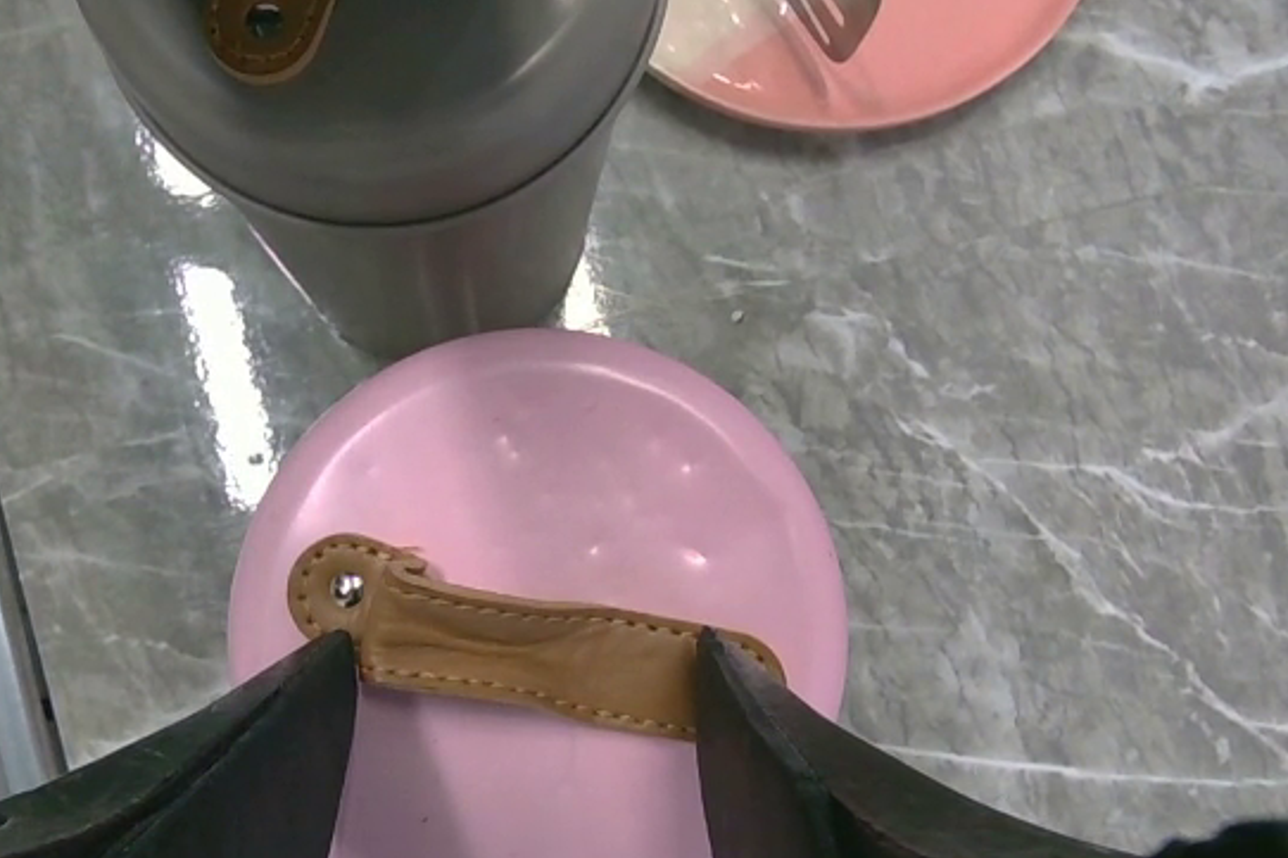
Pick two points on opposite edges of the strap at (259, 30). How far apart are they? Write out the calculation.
Actual size ≈ 1.8 cm
Opposite edges: (207, 30), (324, 30)
Size in pixels = 324 - 207 = 117 px
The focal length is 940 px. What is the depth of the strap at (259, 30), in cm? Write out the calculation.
Distance from the camera = focal length × actual size / size in pixels = 940 × 1.8 / 117 = 14.5 cm
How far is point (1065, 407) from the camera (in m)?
0.327
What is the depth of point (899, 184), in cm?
32.4
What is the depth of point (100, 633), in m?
0.308
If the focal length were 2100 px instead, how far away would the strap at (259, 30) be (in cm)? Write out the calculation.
Distance from the camera = focal length × actual size / size in pixels = 2100 × 1.8 / 117 = 32.3 cm
